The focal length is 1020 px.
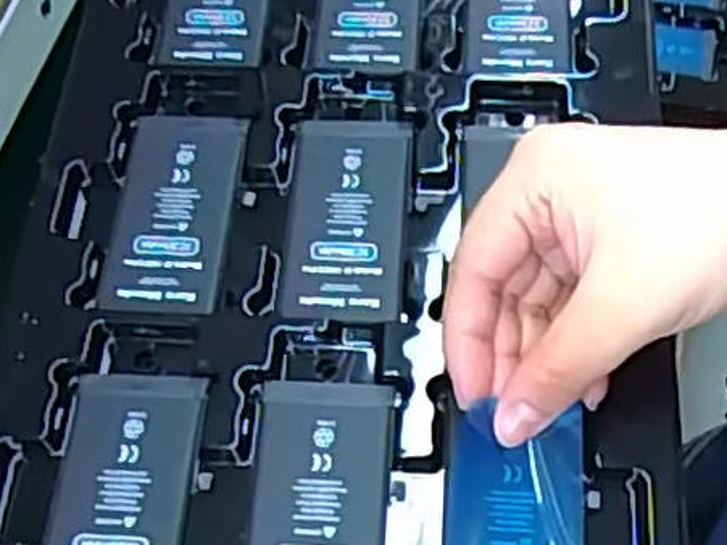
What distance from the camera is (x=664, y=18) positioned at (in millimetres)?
695

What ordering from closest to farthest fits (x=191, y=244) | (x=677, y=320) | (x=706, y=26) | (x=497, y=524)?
(x=677, y=320)
(x=497, y=524)
(x=191, y=244)
(x=706, y=26)

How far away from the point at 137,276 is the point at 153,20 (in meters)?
0.119

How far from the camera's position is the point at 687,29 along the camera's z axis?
688mm

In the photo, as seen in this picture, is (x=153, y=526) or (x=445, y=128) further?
(x=445, y=128)

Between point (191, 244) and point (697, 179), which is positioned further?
point (191, 244)

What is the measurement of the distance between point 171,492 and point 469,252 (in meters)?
0.123

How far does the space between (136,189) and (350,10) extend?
11.4 cm

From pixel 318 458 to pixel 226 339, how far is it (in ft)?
0.173

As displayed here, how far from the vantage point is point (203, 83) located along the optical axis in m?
0.409

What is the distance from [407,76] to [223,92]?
73 millimetres

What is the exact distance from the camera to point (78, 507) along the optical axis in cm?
32.7

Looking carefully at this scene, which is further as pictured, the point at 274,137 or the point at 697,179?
the point at 274,137

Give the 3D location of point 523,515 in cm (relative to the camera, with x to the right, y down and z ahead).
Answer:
(5.0, 7.6, 31.6)

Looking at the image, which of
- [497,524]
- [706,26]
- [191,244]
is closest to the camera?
[497,524]

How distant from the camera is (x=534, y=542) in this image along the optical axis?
1.022 feet

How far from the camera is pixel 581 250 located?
0.969 ft

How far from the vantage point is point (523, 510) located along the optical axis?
0.317 m

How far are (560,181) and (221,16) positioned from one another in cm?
19.0

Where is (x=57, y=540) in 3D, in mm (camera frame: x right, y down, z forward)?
(-96, 84, 322)

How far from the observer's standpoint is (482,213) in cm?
30.0

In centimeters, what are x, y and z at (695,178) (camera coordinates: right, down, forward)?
(9.5, -2.7, 29.0)

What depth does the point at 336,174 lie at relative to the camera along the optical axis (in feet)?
1.255
